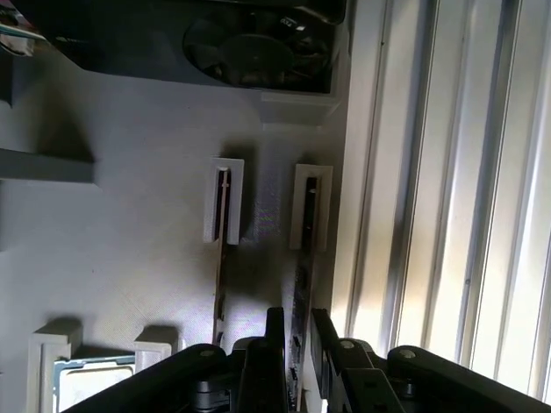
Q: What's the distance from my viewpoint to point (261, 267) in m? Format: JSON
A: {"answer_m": 0.165}
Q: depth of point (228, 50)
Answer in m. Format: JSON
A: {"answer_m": 0.111}
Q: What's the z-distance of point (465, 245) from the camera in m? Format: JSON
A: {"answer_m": 0.171}
